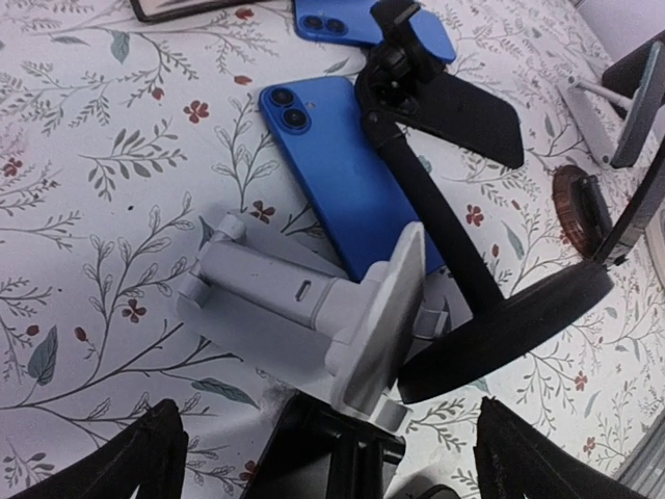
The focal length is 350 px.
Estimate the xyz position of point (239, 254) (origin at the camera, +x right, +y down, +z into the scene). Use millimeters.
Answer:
(-38, 4, 148)

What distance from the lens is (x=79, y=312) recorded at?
151 mm

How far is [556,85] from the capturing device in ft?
1.092

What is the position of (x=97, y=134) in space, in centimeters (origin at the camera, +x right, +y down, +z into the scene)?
(-14.2, -6.7, 17.8)

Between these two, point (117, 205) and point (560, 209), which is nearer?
point (117, 205)

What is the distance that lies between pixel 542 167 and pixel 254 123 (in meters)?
0.249

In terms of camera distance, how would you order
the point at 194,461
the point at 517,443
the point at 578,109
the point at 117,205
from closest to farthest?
1. the point at 517,443
2. the point at 194,461
3. the point at 117,205
4. the point at 578,109

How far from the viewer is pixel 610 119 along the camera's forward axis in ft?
1.198

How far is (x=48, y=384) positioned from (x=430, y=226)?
217 mm

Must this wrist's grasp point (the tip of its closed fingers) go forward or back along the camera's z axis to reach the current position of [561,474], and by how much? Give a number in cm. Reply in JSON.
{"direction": "back", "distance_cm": 4.1}

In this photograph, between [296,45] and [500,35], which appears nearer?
[296,45]

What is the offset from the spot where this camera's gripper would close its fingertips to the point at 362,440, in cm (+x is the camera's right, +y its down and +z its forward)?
(1.5, 3.8, 5.2)

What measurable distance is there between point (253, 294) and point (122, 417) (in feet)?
0.327

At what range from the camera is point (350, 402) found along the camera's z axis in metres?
0.097

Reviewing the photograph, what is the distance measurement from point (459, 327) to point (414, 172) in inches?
3.87

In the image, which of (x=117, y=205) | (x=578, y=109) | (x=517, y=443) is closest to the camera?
(x=517, y=443)

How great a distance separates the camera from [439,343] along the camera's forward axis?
11.8 centimetres

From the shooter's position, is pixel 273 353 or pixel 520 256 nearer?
pixel 273 353

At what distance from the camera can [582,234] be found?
255 mm

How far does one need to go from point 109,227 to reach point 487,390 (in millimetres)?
247

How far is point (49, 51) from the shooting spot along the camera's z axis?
18.1 centimetres

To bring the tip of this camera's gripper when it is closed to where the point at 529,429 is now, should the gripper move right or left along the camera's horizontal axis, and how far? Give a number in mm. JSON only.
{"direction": "right", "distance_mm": 50}

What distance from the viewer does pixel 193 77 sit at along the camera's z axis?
20.6 centimetres

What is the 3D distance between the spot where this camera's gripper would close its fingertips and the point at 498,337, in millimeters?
58

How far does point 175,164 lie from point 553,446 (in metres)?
0.210

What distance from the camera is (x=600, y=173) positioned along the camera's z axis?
1.019 feet

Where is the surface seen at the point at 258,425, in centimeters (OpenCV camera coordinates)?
(-3.6, 9.2, 16.1)
